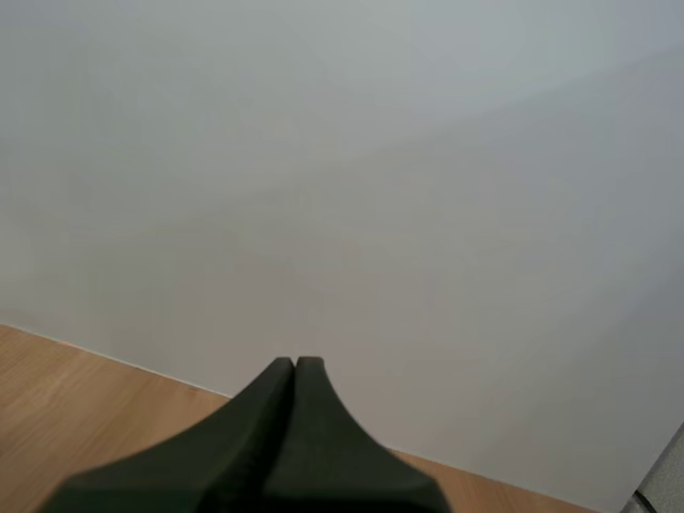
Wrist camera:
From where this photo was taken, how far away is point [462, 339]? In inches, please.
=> 17.2 inches.
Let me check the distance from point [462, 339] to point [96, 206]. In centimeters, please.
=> 39.9 centimeters.
